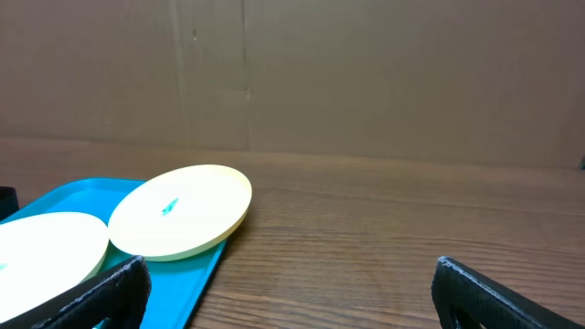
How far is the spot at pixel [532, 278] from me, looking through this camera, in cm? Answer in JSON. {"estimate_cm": 32.9}
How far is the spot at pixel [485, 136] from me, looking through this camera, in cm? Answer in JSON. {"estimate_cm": 57.4}
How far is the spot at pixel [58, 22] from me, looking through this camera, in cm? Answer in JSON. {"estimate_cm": 59.4}
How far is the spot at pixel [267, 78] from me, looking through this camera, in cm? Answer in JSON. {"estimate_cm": 58.4}
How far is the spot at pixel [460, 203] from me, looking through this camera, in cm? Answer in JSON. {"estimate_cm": 46.8}
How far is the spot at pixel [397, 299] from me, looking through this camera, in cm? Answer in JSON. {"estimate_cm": 30.4}
